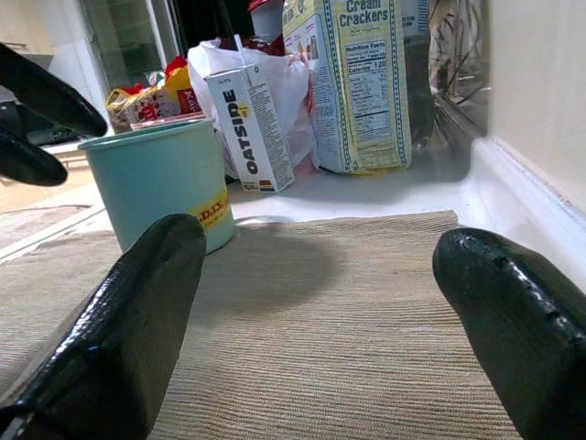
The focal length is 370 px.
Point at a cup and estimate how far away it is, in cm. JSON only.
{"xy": [160, 179], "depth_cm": 20.4}
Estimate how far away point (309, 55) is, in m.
0.34
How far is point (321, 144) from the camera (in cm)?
35.7
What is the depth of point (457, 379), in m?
0.11
